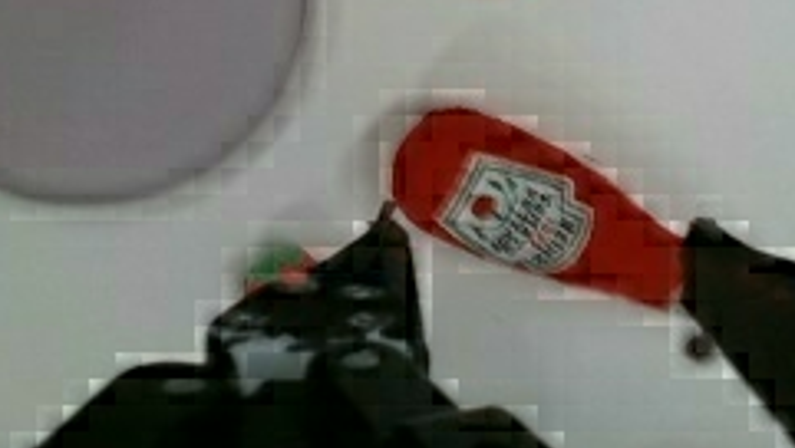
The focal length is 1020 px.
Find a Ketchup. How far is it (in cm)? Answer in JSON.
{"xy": [611, 252], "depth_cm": 55.8}
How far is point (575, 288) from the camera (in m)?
0.595
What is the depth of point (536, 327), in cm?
59.1
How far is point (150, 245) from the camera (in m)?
0.591
